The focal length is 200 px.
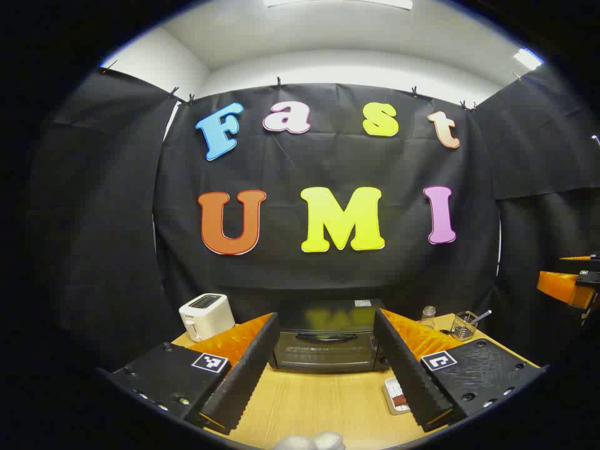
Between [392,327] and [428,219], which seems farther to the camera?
[428,219]

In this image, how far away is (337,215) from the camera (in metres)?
0.776

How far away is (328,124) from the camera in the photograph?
2.624 feet

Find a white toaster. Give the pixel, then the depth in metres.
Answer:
(206, 315), 0.522 metres

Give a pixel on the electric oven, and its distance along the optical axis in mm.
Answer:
[327,344], 374 mm

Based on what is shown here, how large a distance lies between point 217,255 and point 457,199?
1.094 meters

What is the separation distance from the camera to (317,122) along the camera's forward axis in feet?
2.642

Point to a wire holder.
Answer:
(464, 325)

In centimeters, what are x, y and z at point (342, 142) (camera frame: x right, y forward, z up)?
(17.5, 79.0, 41.3)

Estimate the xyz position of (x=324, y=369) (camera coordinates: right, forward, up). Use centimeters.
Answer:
(4.4, 38.0, -41.6)

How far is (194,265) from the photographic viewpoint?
765 millimetres

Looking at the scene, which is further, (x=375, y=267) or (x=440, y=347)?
(x=375, y=267)

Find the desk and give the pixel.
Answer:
[317,400]

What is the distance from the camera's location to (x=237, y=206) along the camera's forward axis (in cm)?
80.3

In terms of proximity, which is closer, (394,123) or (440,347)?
(440,347)

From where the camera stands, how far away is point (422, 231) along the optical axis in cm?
72.8

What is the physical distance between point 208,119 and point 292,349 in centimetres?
115.1

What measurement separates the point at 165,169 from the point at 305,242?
79.0 cm

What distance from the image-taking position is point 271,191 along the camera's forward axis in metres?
0.805

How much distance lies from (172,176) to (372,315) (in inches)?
39.32

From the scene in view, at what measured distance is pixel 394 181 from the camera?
2.483 ft
